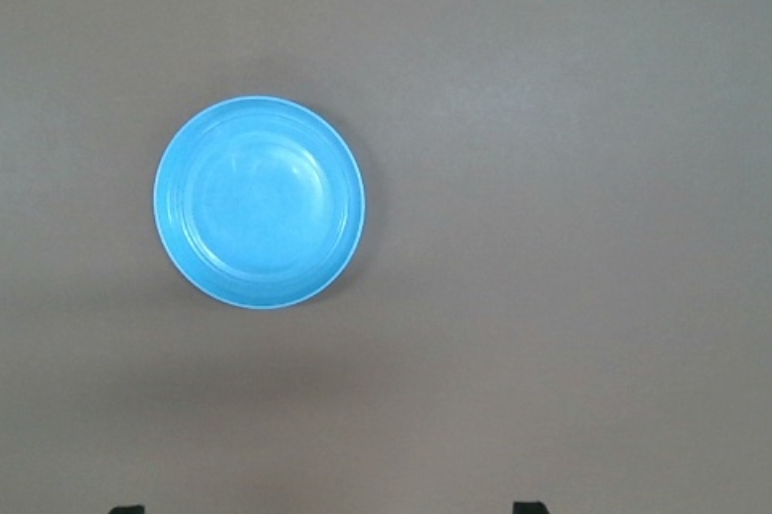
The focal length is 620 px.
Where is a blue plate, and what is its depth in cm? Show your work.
Location: (258, 189)
Endpoints: (259, 96), (259, 308)
Size in the image = 308 - 96 = 212 px
Actual size ~ 19.7 cm
Distance = focal length * actual size / size in the image = 620 * 19.7 / 212 = 57.6 cm
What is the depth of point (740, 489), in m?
0.64
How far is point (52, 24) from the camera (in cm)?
57.8
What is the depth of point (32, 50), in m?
0.58
